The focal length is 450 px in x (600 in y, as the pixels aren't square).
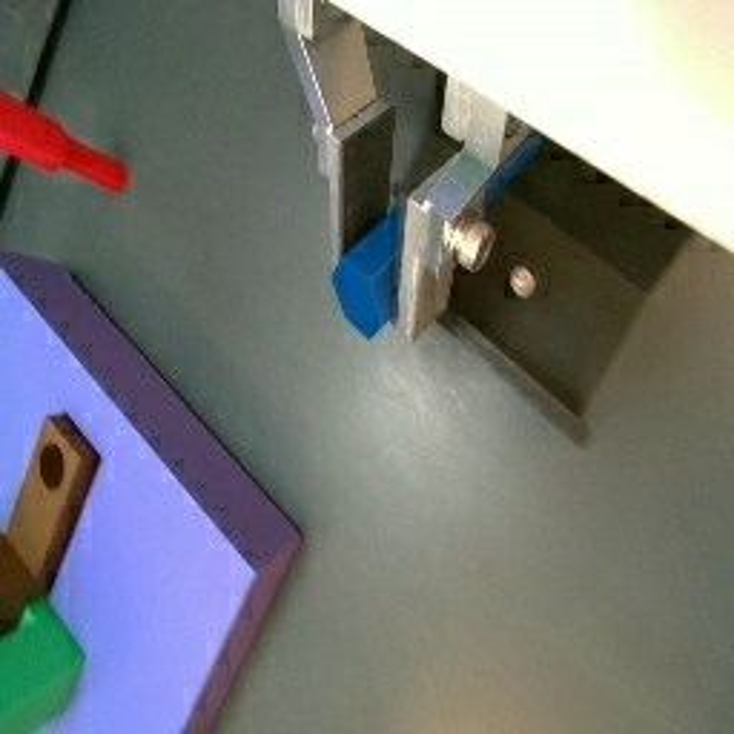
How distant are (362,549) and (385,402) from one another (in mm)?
62

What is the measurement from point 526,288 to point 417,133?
8.6cm

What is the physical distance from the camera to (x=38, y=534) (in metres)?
0.239

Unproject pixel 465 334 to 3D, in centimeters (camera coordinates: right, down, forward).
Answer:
(4.3, -1.1, 18.1)

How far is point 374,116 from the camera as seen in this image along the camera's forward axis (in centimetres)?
13.6

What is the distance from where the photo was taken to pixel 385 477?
0.795 ft

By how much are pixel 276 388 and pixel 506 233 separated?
14.1cm

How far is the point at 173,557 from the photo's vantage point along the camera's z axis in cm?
22.2

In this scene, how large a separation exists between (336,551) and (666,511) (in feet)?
0.531

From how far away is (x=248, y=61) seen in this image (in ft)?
0.885

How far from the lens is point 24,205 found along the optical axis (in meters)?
0.332

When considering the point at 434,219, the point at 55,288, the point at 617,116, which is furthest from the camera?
the point at 55,288

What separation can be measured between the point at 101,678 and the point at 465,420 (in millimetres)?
219

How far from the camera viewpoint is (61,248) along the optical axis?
32.0 centimetres

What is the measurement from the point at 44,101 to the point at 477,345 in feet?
1.127

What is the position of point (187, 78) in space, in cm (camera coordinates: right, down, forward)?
(-10.9, -14.0, 28.4)

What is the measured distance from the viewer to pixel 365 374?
246 mm

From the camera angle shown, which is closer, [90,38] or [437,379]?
[437,379]

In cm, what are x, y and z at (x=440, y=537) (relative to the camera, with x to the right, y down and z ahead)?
(4.3, 6.5, 23.3)

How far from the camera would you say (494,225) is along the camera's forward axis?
21.7cm

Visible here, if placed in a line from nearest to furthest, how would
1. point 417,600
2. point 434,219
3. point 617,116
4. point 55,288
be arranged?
point 617,116
point 434,219
point 417,600
point 55,288

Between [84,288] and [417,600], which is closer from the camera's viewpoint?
[417,600]

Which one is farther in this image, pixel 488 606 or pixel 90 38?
pixel 90 38
